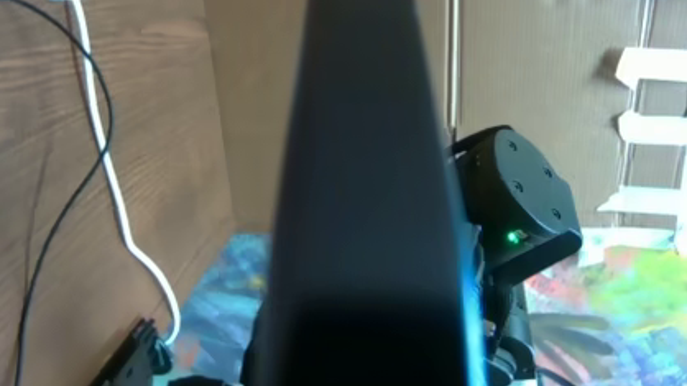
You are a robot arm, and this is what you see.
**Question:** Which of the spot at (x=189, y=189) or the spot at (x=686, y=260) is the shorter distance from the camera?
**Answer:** spot at (x=189, y=189)

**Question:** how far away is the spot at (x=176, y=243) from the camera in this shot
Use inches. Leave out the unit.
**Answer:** 32.5

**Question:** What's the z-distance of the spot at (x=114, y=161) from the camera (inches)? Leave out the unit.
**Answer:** 25.7

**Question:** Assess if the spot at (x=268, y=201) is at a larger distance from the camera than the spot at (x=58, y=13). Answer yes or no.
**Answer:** yes

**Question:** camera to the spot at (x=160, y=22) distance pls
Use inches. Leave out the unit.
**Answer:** 30.4

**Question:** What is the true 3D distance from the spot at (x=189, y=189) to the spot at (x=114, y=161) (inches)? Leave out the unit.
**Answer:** 9.0

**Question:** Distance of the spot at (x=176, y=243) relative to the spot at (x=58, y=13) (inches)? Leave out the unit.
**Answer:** 15.3

